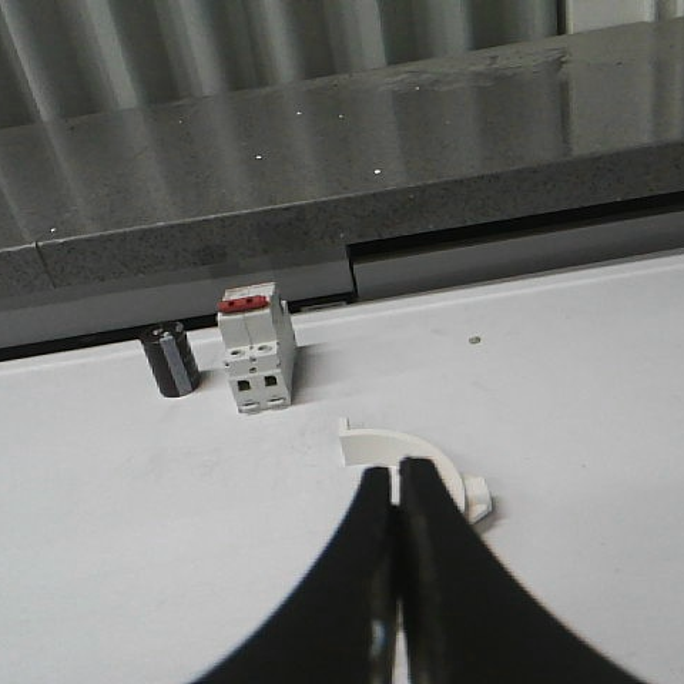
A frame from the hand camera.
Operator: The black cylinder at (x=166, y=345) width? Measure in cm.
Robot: Roughly 2.9 cm.
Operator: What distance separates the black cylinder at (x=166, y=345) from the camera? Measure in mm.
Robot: The black cylinder at (x=166, y=345) sits about 476 mm away.
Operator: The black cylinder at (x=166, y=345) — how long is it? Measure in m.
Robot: I'd guess 0.054 m.
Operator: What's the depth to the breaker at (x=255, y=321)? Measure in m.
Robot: Roughly 0.448 m.
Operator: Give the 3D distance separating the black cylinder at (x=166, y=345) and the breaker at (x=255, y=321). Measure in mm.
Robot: About 73 mm apart.
